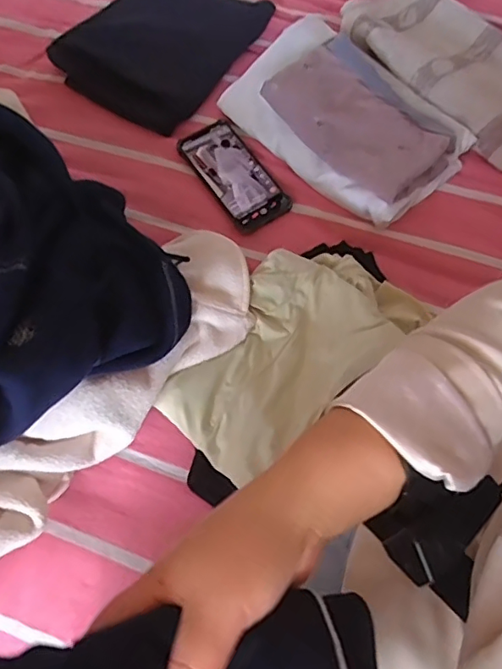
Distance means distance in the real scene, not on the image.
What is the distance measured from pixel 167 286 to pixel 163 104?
1.182 ft

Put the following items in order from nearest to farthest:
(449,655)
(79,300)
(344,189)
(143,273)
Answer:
(449,655), (79,300), (143,273), (344,189)

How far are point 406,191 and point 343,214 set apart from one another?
0.268 ft

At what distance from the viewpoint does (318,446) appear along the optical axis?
27.5cm

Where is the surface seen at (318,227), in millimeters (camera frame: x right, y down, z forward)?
(85, -135, 682)

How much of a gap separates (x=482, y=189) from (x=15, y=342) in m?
0.570

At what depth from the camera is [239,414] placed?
0.531 m

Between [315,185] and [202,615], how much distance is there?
56.4cm

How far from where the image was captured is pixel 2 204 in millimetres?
490

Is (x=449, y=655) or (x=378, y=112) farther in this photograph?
(x=378, y=112)

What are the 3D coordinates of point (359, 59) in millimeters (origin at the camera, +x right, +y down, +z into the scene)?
(147, -372, 723)

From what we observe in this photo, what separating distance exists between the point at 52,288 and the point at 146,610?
0.938 ft

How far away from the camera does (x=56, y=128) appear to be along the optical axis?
0.770 metres

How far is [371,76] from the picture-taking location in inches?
27.94

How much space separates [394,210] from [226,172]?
0.728ft

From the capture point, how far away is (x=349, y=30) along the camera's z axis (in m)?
0.740

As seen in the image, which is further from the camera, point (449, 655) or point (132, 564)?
point (132, 564)

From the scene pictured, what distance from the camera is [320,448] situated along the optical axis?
0.899 feet

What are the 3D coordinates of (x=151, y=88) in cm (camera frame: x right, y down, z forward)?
(-13.8, -34.5, 76.8)

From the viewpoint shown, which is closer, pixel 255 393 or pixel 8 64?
pixel 255 393

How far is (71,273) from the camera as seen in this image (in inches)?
18.75

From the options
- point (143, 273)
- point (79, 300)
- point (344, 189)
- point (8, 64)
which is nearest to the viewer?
point (79, 300)

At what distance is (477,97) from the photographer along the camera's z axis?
70.8cm
